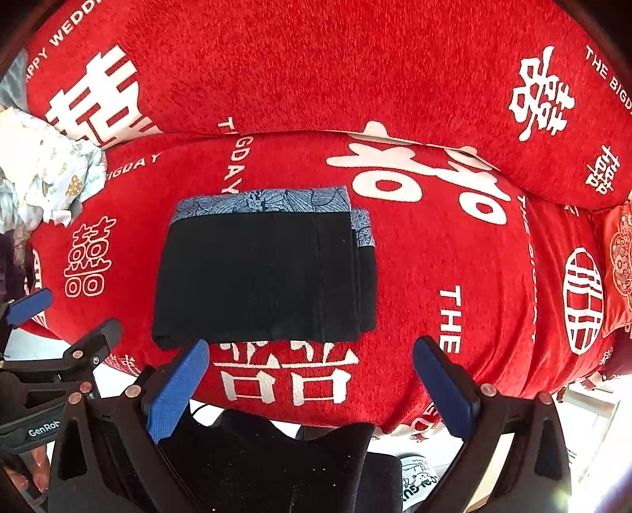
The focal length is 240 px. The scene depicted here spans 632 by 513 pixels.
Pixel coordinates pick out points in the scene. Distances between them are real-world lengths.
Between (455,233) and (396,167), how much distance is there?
5.85 inches

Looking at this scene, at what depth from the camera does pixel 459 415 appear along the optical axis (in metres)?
0.068

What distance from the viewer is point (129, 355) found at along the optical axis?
346 millimetres

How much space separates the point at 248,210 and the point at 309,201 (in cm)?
7.9

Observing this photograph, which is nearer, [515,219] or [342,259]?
[342,259]

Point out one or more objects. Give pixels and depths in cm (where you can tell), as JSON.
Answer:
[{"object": "red embroidered pillow", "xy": [616, 272]}, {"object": "red backrest cushion", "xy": [316, 71], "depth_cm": 25.4}]

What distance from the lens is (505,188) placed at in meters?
0.371

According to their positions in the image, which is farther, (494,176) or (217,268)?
(494,176)

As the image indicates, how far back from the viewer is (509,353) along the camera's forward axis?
297 millimetres

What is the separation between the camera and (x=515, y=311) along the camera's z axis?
1.025ft

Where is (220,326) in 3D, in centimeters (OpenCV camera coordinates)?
(-10.7, 6.9, 26.2)

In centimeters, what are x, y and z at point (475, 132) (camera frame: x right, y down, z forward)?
(27.6, -22.9, 29.6)

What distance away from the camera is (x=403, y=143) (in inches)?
15.40

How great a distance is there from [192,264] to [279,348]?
0.163 meters

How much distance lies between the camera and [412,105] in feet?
0.930

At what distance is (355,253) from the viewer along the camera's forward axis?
29.1 cm

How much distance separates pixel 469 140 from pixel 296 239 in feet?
1.167

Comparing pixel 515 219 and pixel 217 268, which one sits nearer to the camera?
pixel 217 268
